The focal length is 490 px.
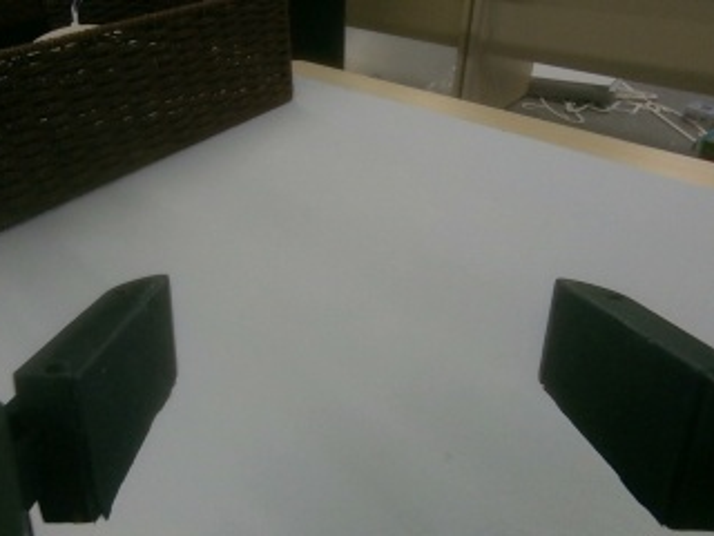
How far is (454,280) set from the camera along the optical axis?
1.034 ft

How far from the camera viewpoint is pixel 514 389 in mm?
252

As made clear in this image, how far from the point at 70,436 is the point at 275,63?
1.682ft

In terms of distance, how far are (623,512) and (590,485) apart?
1.4cm

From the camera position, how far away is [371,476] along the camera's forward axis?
21.6cm

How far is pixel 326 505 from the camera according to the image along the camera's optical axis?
0.674 ft

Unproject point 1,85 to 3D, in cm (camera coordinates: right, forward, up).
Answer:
(-25.3, 32.1, 13.0)

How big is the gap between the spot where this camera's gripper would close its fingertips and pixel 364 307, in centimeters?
18.5

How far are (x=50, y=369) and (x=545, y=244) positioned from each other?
1.085 ft

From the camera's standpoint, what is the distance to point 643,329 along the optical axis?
8.0cm

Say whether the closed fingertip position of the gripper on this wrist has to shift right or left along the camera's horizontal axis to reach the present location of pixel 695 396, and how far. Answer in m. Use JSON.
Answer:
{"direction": "right", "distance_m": 0.047}

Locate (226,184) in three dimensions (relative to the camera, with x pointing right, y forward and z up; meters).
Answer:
(-0.114, 0.412, 0.073)

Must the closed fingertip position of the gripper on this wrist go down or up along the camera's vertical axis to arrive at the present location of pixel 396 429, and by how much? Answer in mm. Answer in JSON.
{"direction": "down", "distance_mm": 69}

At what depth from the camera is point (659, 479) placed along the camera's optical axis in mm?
75

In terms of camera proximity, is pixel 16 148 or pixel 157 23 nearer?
pixel 16 148

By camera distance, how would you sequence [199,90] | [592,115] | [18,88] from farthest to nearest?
1. [592,115]
2. [199,90]
3. [18,88]

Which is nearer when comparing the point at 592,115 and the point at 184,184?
the point at 184,184

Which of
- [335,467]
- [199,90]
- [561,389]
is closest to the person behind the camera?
[561,389]

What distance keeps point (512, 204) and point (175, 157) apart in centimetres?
30.6

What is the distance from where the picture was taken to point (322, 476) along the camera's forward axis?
0.215 metres

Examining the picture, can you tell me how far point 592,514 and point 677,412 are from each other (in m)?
0.164

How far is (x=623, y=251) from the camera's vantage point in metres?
0.340

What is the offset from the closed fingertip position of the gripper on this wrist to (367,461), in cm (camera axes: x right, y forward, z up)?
(0.6, 10.8, -7.9)

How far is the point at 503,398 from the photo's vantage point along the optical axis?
0.248 meters

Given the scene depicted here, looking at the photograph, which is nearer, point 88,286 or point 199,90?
point 88,286

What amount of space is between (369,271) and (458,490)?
0.490ft

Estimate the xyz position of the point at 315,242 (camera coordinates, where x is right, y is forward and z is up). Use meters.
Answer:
(-0.030, 0.348, 0.018)
